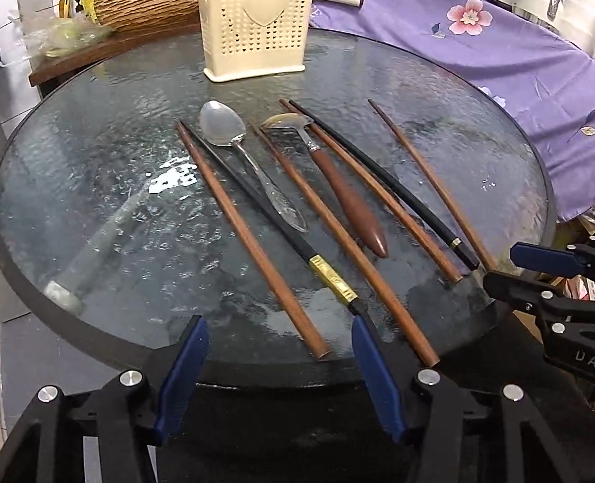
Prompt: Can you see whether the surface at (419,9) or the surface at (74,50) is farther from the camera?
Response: The surface at (419,9).

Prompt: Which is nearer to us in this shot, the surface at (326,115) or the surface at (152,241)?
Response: The surface at (152,241).

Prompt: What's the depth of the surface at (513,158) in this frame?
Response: 29.7 centimetres.

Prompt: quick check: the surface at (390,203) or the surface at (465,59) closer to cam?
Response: The surface at (390,203).

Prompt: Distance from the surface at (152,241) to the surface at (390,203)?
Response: 16.2 centimetres.

